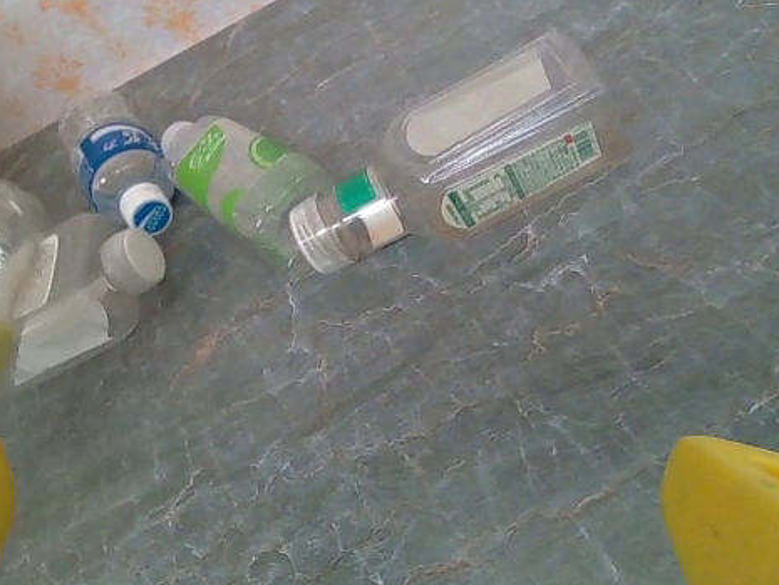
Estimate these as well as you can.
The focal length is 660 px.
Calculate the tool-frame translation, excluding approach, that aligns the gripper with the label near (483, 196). 2.7 inches right, then 2.0 inches down
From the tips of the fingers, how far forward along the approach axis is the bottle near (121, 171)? 13.5 inches
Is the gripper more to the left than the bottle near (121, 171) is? no
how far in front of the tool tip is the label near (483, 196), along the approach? 8.3 inches
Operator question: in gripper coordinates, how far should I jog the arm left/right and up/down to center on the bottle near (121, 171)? 5.7 inches left, then 3.6 inches down
